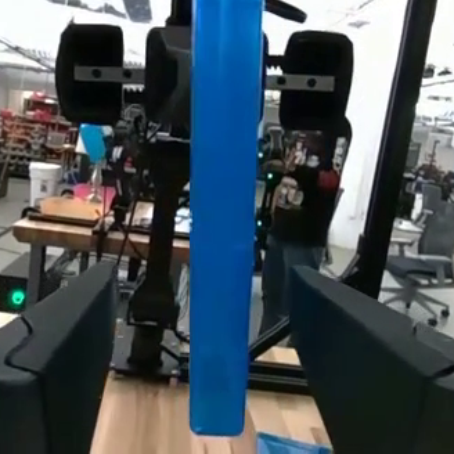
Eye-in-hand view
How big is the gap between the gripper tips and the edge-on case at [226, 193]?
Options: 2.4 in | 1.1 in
1.1 in
